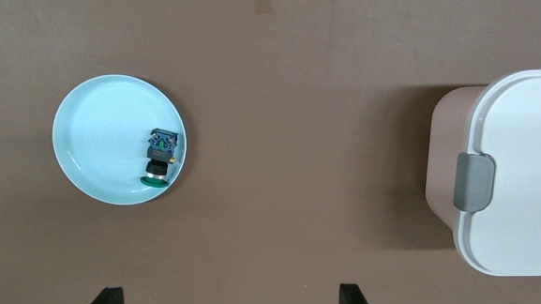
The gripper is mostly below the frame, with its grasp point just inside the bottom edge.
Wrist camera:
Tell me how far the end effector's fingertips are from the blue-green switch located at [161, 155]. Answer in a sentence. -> Distance is 36.2 cm.
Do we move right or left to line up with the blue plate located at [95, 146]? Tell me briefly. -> Hmm, left.
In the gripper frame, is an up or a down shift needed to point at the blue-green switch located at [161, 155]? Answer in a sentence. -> Move the gripper up.
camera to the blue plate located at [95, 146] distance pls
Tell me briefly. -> 52.4 cm, roughly.
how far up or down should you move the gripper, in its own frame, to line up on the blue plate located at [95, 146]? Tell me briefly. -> 4.1 cm up relative to the gripper axis.
